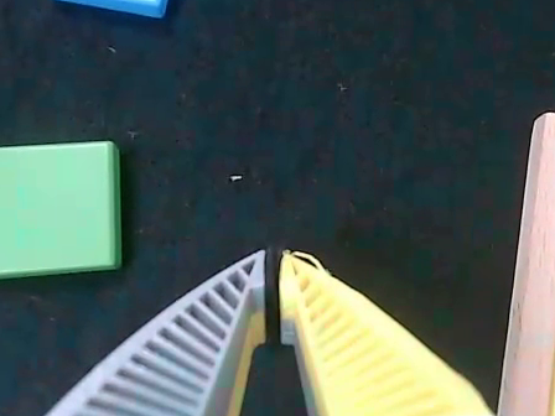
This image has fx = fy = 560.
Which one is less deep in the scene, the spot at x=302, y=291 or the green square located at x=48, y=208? The spot at x=302, y=291.
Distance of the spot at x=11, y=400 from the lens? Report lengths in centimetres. 15 centimetres from the camera.
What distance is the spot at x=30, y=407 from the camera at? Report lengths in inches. Roughly 6 inches from the viewpoint.
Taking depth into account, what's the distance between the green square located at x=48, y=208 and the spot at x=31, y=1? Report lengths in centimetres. It's about 7 centimetres.
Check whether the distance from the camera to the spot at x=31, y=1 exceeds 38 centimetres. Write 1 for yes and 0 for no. 0
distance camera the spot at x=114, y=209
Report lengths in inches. 6 inches, roughly.
